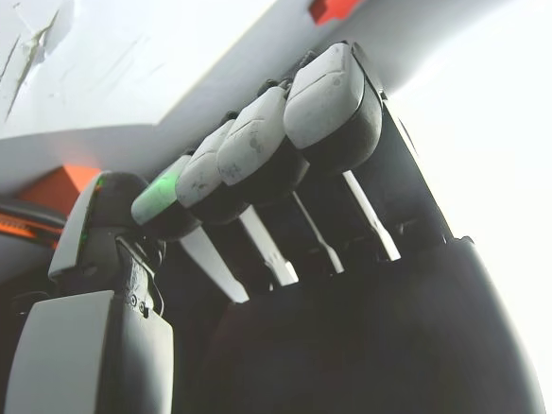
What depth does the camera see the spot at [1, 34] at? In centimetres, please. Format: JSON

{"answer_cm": 14.5}

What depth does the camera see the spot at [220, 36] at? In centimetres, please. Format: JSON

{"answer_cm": 25.1}

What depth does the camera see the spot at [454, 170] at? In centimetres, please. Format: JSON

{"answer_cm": 35.7}

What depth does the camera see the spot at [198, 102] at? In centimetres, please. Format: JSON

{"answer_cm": 35.4}

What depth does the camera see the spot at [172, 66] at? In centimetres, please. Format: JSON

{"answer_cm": 25.4}

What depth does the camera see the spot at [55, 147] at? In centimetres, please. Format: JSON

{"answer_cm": 27.1}

